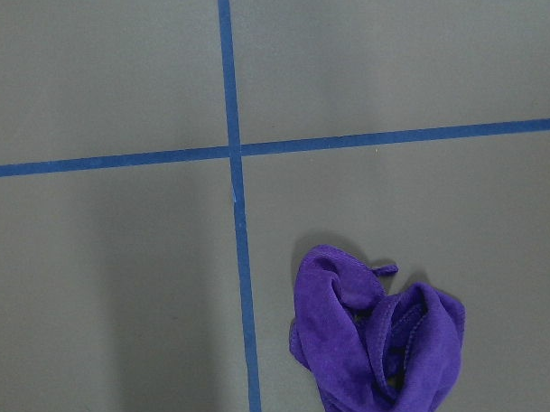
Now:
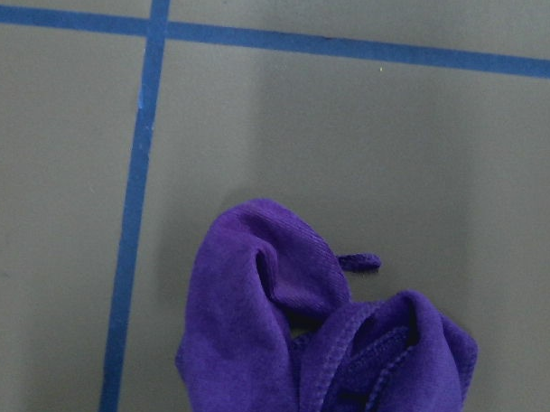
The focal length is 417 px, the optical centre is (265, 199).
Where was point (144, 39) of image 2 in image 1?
[228, 159]
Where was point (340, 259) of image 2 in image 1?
[374, 271]
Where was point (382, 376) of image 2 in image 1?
[411, 334]
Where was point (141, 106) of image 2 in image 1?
[235, 200]
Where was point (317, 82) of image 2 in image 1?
[339, 165]
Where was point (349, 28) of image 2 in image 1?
[352, 128]
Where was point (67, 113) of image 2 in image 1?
[191, 213]
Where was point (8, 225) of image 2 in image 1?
[170, 288]
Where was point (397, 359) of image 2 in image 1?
[418, 323]
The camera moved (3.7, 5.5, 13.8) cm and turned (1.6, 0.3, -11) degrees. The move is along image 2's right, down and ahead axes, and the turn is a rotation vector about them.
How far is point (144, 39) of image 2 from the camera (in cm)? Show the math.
Match in image 1: (228, 159)
Lens distortion: small
Corrected for the turn = (228, 159) rotated by (-1.6, -0.3, 11) degrees = (233, 164)
Disparity in y = 164 − 39 = 125 px
Pixels from centre = 164 − 199 = -35 px
Depth = (focal length × move down − pixels from centre × move ahead) / disparity = (417 × 5.5 − (-35) × 13.8) / 125 = (2293.5 − (-483)) / 125 = 2776.5 / 125 = 22.2 cm
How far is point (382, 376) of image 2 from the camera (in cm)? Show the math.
Match in image 1: (411, 334)
Lens distortion: small
Corrected for the turn = (411, 334) rotated by (-1.6, -0.3, 11) degrees = (380, 372)
Disparity in y = 372 − 376 = -4 px, too small to triangulate
Depth ≈ 18.6 cm
